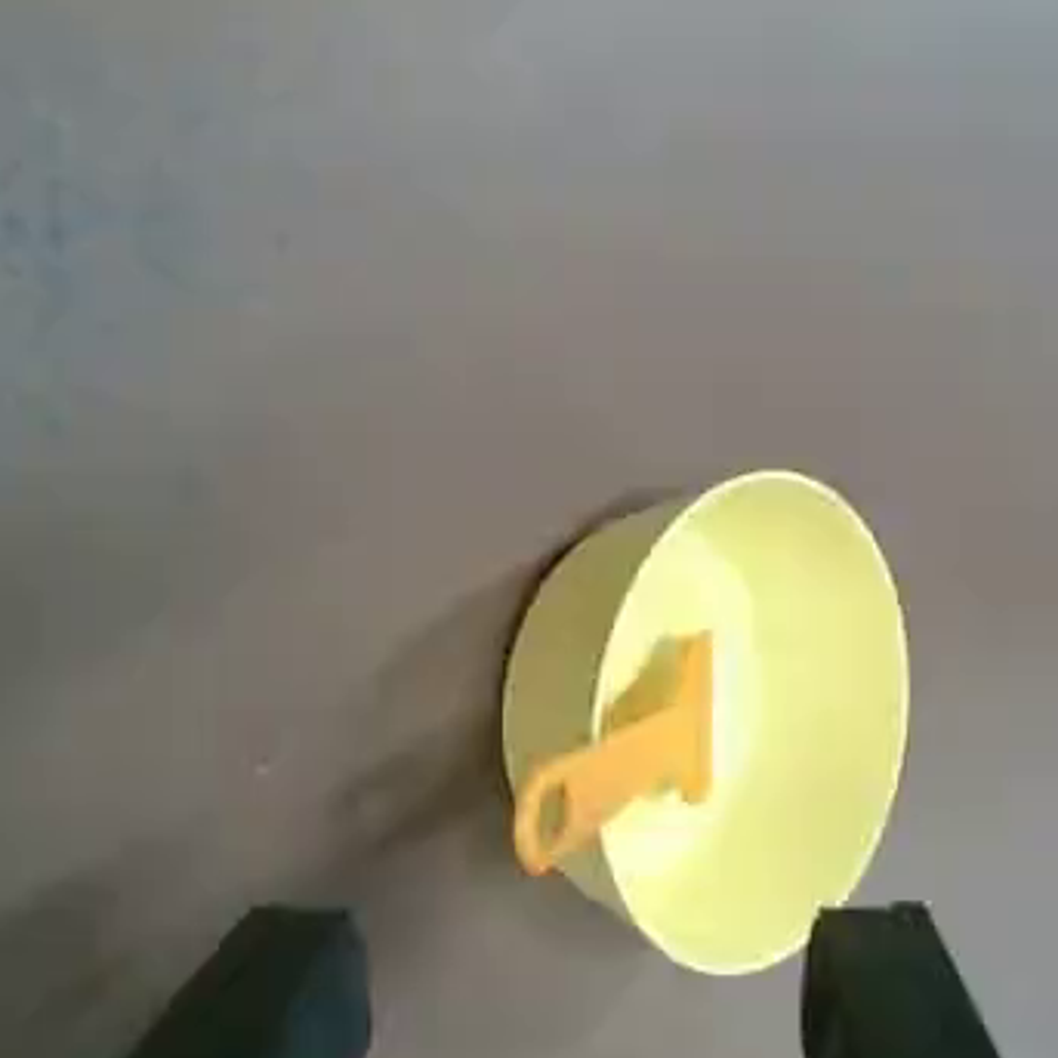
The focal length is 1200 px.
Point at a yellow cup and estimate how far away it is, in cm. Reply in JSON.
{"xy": [757, 587], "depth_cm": 33.1}
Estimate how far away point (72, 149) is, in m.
0.21
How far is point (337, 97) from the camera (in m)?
0.24
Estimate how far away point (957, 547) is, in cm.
43.4
